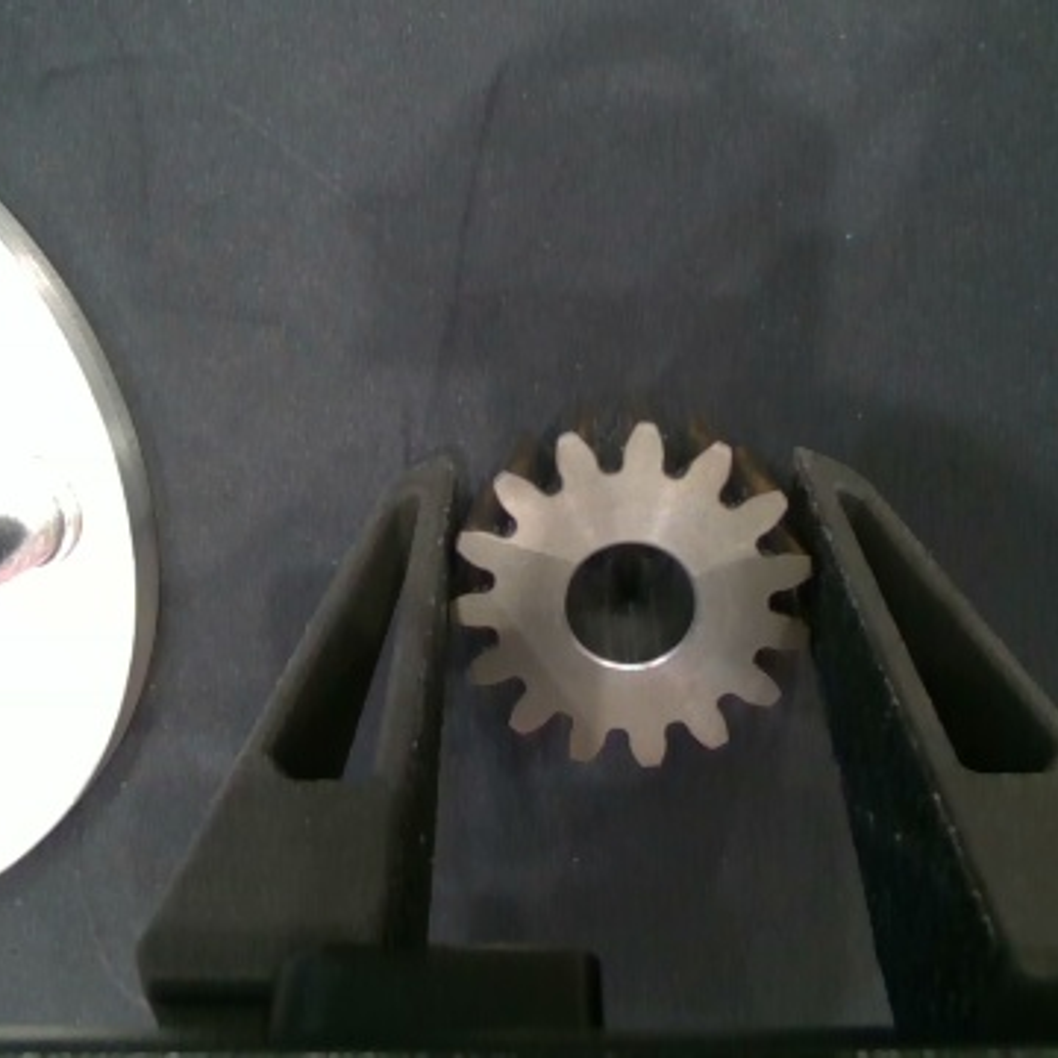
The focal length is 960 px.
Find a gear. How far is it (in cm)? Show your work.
Pixel: (645, 512)
Edges: (619, 727), (646, 423)
Apparent size = √((646 − 619)² + (727 − 423)²) = 305 px
Actual size ≈ 3.6 cm
Distance = focal length × actual size ÷ apparent size = 960 × 3.6 ÷ 305 = 11.3 cm
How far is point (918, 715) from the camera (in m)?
0.081
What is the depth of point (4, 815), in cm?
14.6
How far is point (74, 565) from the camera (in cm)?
13.2
